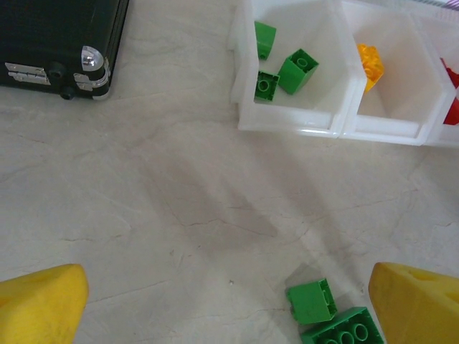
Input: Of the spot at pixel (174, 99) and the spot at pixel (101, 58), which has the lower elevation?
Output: It's the spot at pixel (174, 99).
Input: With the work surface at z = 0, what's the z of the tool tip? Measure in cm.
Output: I'd estimate 17.1 centimeters.
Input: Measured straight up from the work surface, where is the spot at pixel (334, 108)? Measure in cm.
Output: Its height is 4.6 centimeters.
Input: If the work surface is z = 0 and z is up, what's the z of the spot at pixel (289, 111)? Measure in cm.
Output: Its height is 4.4 centimeters.
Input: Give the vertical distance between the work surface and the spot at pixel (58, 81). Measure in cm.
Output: It's 3.4 centimeters up.
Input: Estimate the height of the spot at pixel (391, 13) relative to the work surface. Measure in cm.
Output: Its height is 7.7 centimeters.
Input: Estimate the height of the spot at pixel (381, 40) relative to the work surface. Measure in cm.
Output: It's 4.5 centimeters up.
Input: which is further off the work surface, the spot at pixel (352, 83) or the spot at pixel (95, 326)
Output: The spot at pixel (352, 83) is higher.
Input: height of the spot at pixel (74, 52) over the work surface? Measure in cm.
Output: Its height is 6.4 centimeters.
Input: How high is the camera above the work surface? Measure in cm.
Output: It's 26.7 centimeters up.
